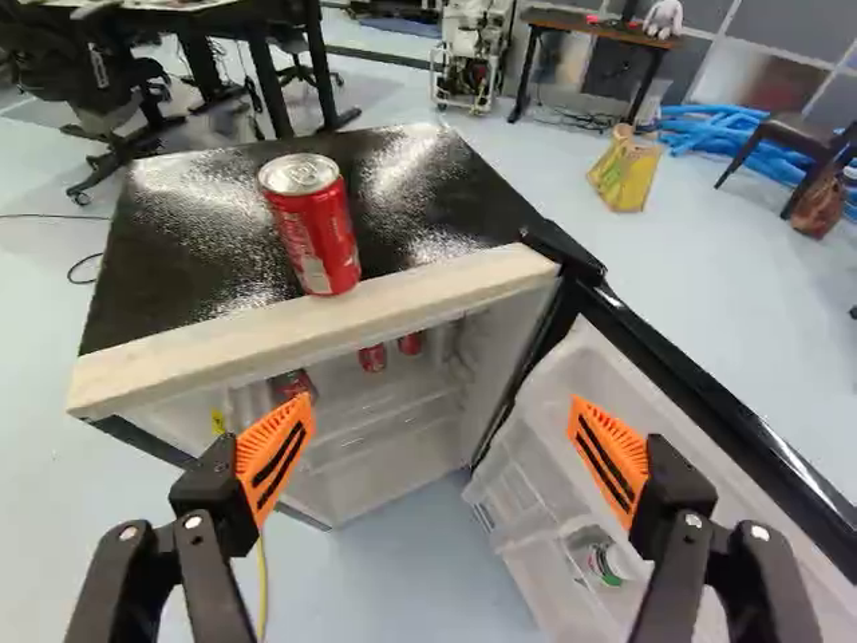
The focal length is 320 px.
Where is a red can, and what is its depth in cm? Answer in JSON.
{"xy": [318, 235], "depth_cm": 24.6}
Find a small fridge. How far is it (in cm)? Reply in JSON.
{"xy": [322, 312], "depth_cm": 28.3}
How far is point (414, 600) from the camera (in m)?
0.778
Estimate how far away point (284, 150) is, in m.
0.453
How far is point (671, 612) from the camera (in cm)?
8.0
